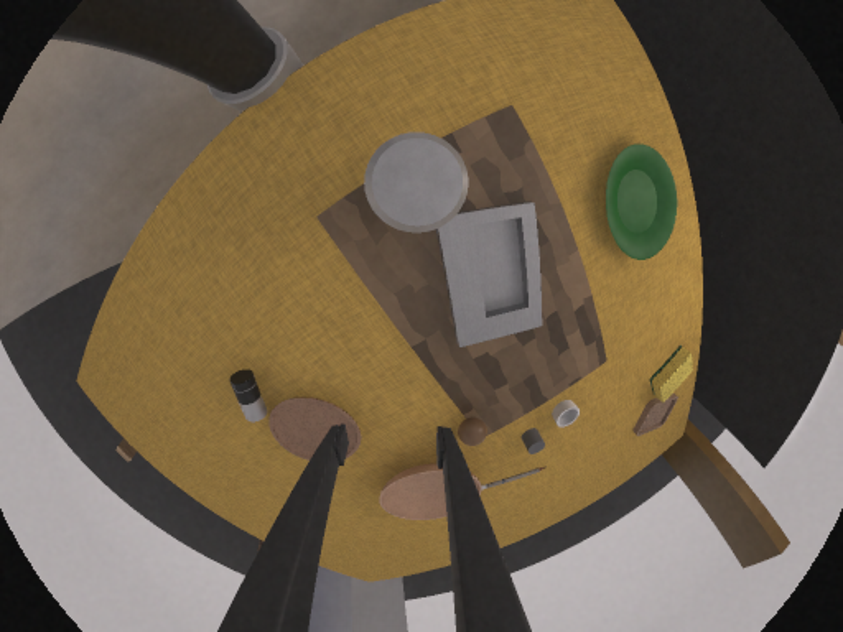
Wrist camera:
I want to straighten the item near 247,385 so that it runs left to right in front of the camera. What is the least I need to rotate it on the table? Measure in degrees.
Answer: 89
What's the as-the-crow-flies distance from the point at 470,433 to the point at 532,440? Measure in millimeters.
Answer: 123
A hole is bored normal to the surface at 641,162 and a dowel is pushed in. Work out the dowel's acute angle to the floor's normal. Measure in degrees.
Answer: 25
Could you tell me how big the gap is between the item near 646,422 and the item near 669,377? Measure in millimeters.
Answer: 17
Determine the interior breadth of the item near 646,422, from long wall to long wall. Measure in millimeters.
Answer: 79
